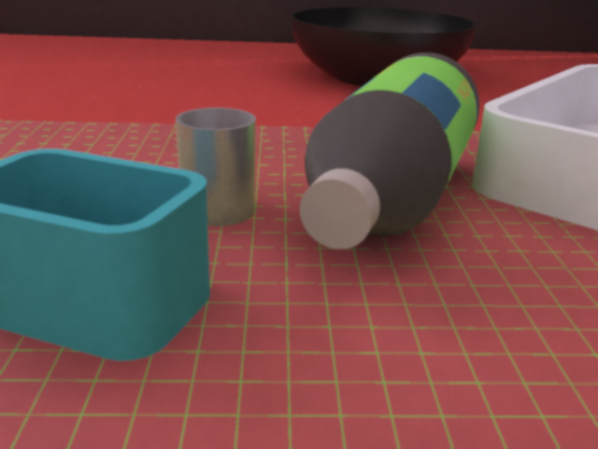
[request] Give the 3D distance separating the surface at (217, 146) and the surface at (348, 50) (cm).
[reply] 29.1 centimeters.
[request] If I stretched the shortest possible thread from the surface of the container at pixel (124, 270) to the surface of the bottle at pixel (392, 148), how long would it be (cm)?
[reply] 3.7 centimeters.
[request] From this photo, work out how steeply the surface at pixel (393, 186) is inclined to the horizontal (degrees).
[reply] 75°.
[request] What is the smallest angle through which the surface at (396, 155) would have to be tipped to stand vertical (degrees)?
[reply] 39°.
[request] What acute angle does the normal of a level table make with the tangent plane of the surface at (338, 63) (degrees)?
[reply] 39°.
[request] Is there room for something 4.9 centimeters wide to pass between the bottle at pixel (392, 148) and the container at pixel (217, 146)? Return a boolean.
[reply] False
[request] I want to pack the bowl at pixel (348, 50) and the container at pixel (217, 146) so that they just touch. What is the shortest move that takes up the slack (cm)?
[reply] 25.0 centimeters.
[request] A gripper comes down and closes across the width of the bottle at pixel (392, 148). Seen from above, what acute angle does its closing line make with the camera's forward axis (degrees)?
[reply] 69°.
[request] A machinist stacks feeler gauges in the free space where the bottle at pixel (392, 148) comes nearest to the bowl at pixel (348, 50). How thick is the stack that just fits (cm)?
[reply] 14.5 centimeters.
